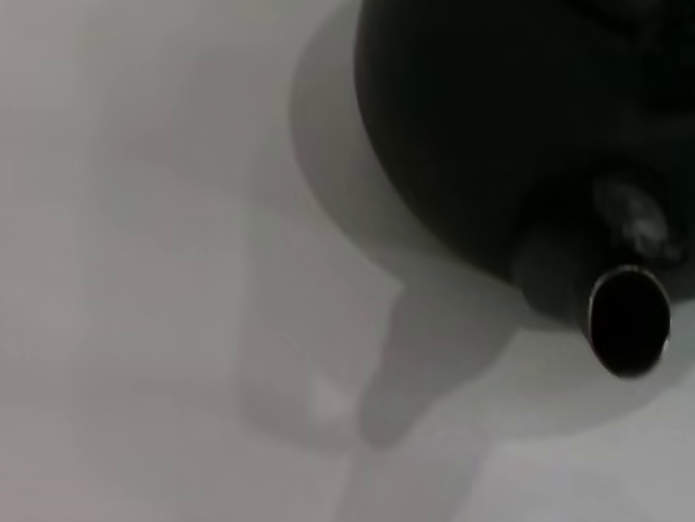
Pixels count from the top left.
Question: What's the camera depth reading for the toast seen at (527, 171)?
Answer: This photo doesn't show any toast.

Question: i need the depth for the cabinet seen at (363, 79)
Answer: I'd need a view that shows the cabinet, and this one doesn't.

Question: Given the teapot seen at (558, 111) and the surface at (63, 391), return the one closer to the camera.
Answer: the teapot seen at (558, 111)

